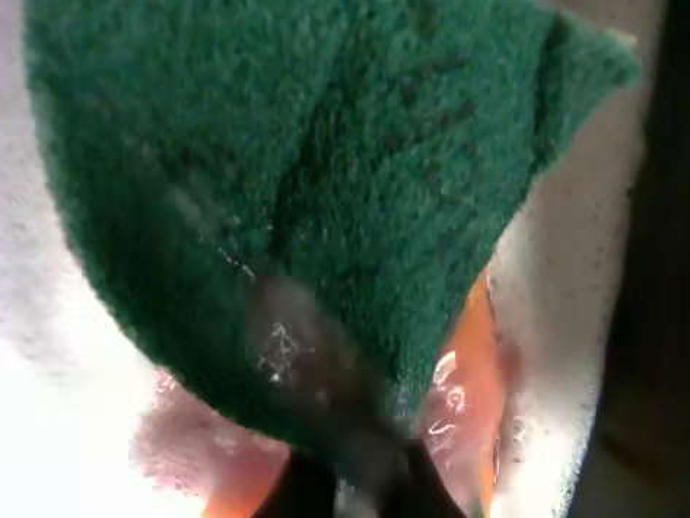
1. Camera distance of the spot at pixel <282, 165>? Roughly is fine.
Maybe 70 mm.
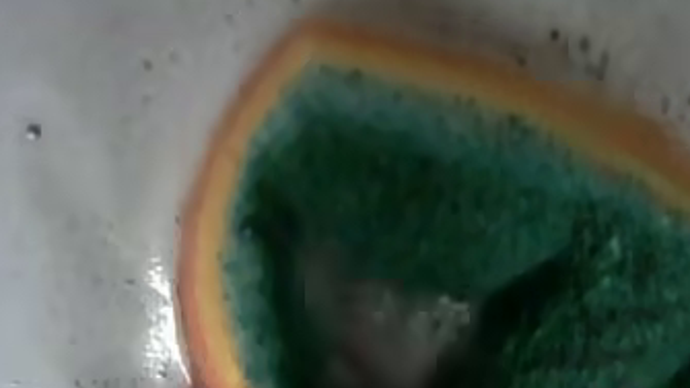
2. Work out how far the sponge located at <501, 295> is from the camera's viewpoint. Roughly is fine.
Looks like 80 mm.
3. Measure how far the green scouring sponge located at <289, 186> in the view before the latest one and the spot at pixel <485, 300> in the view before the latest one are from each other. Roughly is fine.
I'd say 41 mm.
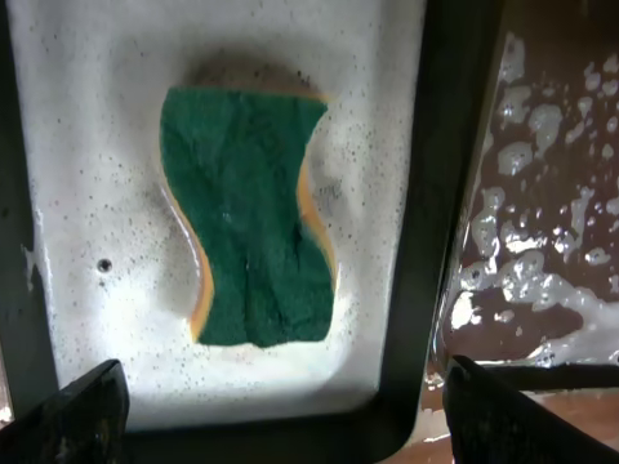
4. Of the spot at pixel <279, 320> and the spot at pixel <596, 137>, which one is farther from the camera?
Looks like the spot at pixel <596, 137>.
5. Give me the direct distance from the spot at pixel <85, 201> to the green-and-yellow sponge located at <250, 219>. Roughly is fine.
Around 77 mm.
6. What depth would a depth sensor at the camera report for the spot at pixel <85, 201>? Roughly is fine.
Roughly 185 mm.
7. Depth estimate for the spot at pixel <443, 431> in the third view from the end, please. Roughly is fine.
Around 89 mm.
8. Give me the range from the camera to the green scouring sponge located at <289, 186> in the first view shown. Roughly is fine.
About 71 mm.
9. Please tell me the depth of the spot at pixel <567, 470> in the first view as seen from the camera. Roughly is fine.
Approximately 105 mm.
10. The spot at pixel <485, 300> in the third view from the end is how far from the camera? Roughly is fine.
86 mm or so.
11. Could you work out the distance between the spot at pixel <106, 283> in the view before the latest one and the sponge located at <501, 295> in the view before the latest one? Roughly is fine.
That's roughly 49 mm.
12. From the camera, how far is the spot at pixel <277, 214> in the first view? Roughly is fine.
Maybe 72 mm.
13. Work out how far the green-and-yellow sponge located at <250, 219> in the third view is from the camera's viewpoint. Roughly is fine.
176 mm or so.
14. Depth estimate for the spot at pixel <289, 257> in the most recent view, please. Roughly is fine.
Maybe 185 mm.
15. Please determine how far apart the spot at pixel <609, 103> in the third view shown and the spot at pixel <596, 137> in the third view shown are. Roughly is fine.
Somewhere around 18 mm.
